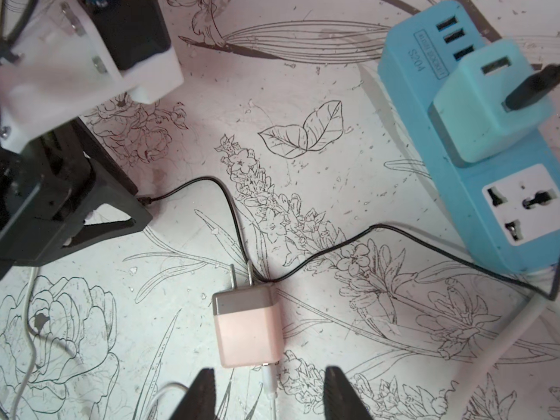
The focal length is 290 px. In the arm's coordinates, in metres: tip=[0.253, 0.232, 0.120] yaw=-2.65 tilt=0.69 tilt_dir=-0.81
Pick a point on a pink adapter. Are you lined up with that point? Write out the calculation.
Pink adapter: pixel (249, 328)
Spot straight below the gripper: (304, 332)
Offset right in the picture ≈ -0.032 m
Offset up in the picture ≈ 0.004 m
Picture right, in the arm's axes = (cos(yaw), sin(yaw)) = (cos(-2.65), sin(-2.65)) = (-0.882, -0.472)
Picture up, in the arm's axes = (-sin(yaw), cos(yaw)) = (0.472, -0.882)
Move = offset right × picture right + offset up × picture up = -0.032 × (-0.882, -0.472) + 0.004 × (0.472, -0.882) = (0.030, 0.012) m
New position = tip + move = (0.253, 0.232) + (0.030, 0.012) = (0.283, 0.244) m
Distance to move = √(0.030² + 0.012²) = 0.032 m
Lined up (within 0.02 m)? 0.032 ≥ 0.02, so no
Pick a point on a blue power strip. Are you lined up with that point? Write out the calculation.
Blue power strip: pixel (524, 217)
Spot straight below the gripper: (304, 332)
Offset right in the picture ≈ 0.124 m
Offset up in the picture ≈ 0.064 m
Picture right, in the arm's axes = (cos(yaw), sin(yaw)) = (cos(-2.65), sin(-2.65)) = (-0.882, -0.472)
Picture up, in the arm's axes = (-sin(yaw), cos(yaw)) = (0.472, -0.882)
Move = offset right × picture right + offset up × picture up = 0.124 × (-0.882, -0.472) + 0.064 × (0.472, -0.882) = (-0.079, -0.115) m
New position = tip + move = (0.253, 0.232) + (-0.079, -0.115) = (0.174, 0.117) m
Distance to move = √((-0.079)² + (-0.115)²) = 0.140 m
Lined up (within 0.02 m)? 0.140 ≥ 0.02, so no
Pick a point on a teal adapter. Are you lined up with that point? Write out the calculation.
Teal adapter: pixel (488, 101)
Spot straight below the gripper: (304, 332)
Offset right in the picture ≈ 0.090 m
Offset up in the picture ≈ 0.104 m
Picture right, in the arm's axes = (cos(yaw), sin(yaw)) = (cos(-2.65), sin(-2.65)) = (-0.882, -0.472)
Picture up, in the arm's axes = (-sin(yaw), cos(yaw)) = (0.472, -0.882)
Move = offset right × picture right + offset up × picture up = 0.090 × (-0.882, -0.472) + 0.104 × (0.472, -0.882) = (-0.030, -0.134) m
New position = tip + move = (0.253, 0.232) + (-0.030, -0.134) = (0.223, 0.098) m
Distance to move = √((-0.030)² + (-0.134)²) = 0.137 m
Lined up (within 0.02 m)? 0.137 ≥ 0.02, so no
